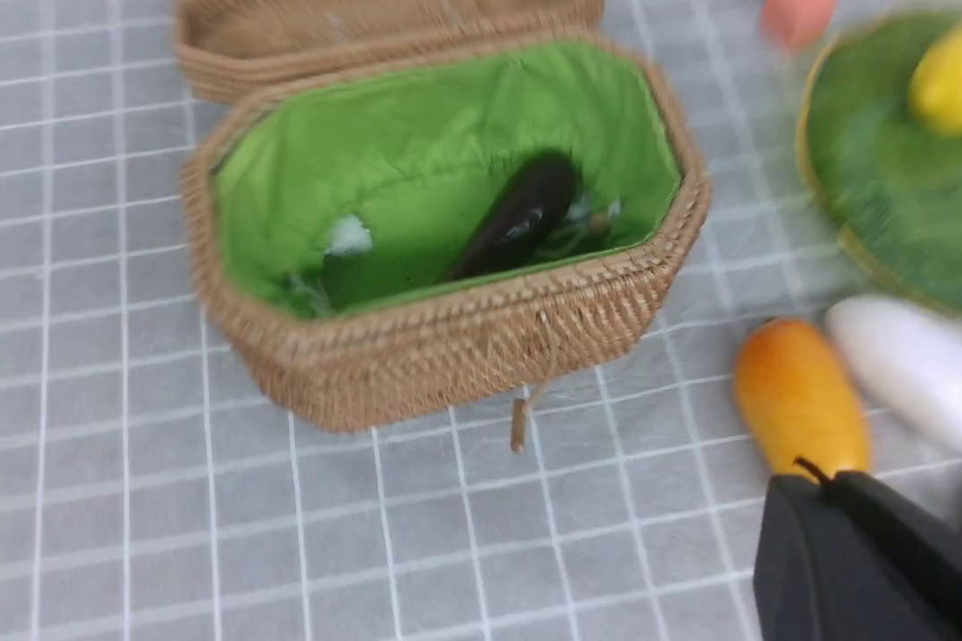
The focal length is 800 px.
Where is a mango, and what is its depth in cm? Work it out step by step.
Position in the image: (798, 395)
Edges: (750, 431), (849, 379)
Size in pixels = √((849 − 750)² + (431 − 379)²) = 112 px
True size ≈ 6.2 cm
Depth = focal length × true size ÷ size in pixels = 800 × 6.2 ÷ 112 = 44.3 cm
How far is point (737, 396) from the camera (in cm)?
48.9
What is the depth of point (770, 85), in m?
0.598
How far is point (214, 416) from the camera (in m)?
0.494
